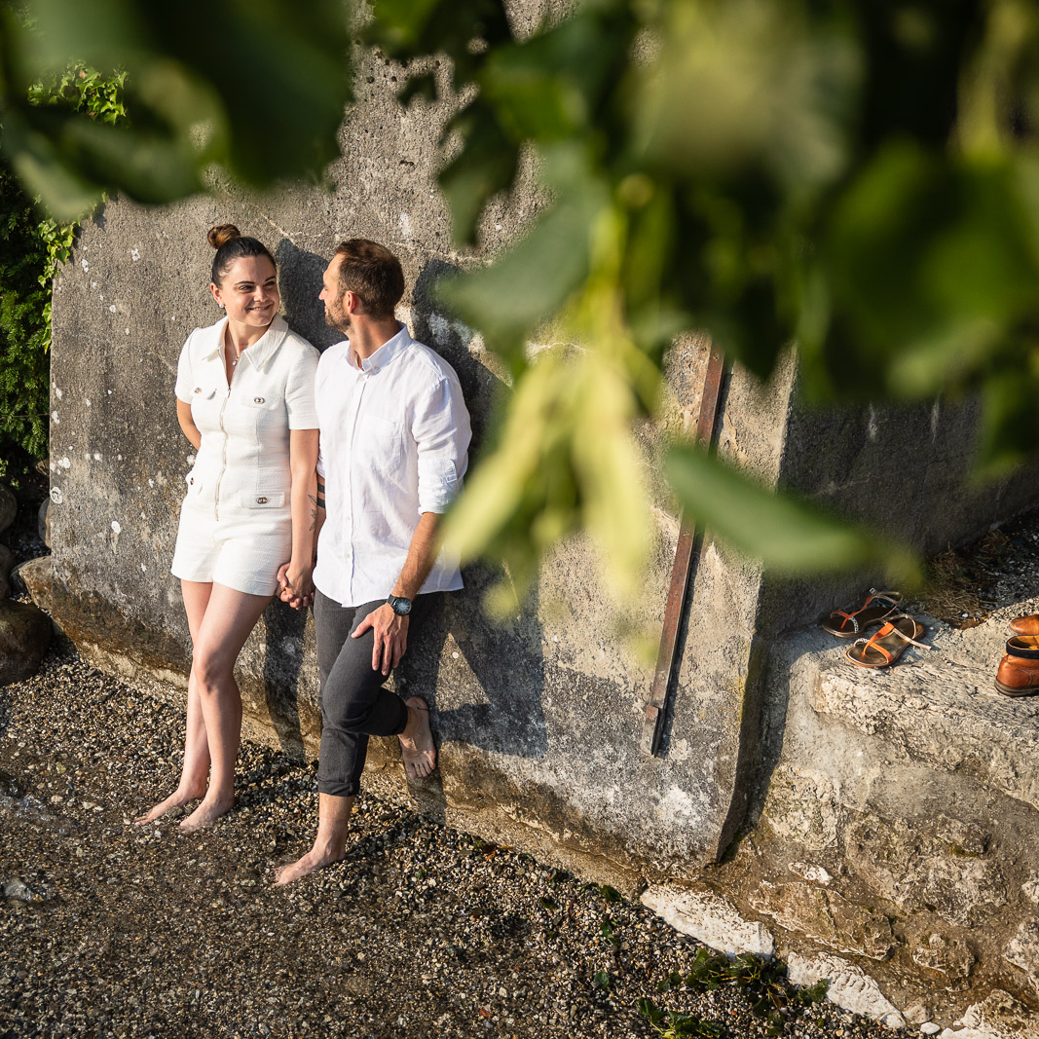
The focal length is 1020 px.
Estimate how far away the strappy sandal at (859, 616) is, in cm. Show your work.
Edge pixels: (829, 633), (899, 593)
True size ≈ 26.4 cm
Apparent size = √((899 - 829)² + (633 - 593)²) = 81 px
Distance = focal length · true size / apparent size = 1020 · 26.4 / 81 = 332.4 cm
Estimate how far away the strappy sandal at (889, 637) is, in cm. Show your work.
Edge pixels: (854, 664), (915, 620)
True size ≈ 23.7 cm
Apparent size = √((915 - 854)² + (664 - 620)²) = 75 px
Distance = focal length · true size / apparent size = 1020 · 23.7 / 75 = 322.3 cm
